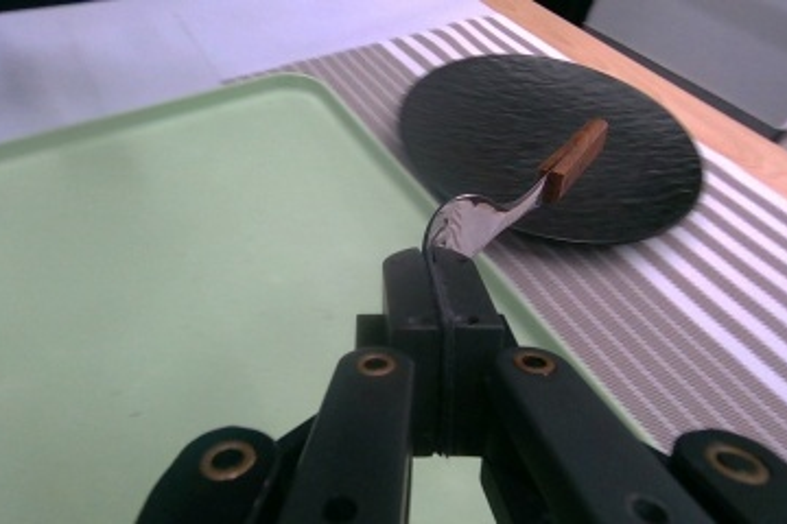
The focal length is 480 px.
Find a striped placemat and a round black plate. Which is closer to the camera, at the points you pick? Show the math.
Striped placemat: at (696, 313), depth ≈ 26.4 cm
Round black plate: at (497, 108), depth ≈ 35.9 cm
Compare the depths: 26.4 < 35.9
Closer: striped placemat
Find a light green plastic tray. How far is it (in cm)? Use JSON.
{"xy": [156, 245], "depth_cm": 27.2}
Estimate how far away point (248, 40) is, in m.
0.425
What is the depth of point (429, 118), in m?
0.338
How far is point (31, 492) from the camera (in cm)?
18.9
